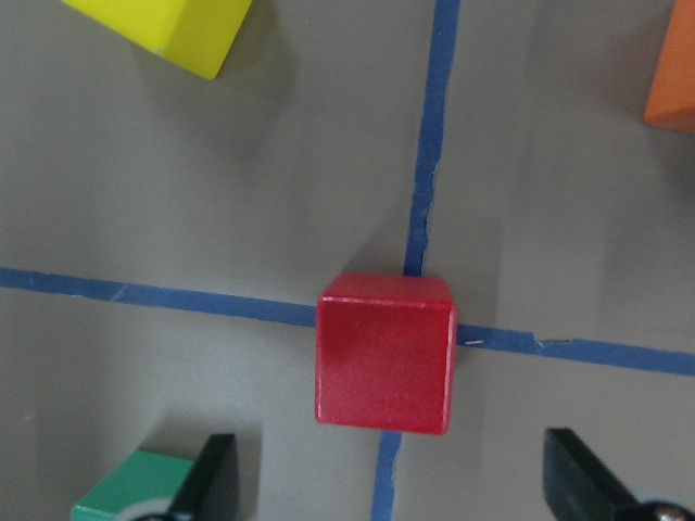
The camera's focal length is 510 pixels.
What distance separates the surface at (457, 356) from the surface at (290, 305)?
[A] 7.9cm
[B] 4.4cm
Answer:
A
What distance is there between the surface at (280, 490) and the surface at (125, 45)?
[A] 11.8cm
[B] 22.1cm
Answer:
B
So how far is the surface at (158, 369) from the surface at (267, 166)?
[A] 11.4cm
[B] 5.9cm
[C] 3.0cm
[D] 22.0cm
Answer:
A
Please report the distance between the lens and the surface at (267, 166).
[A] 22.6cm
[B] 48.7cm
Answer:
A
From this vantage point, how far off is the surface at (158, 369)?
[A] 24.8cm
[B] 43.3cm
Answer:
A
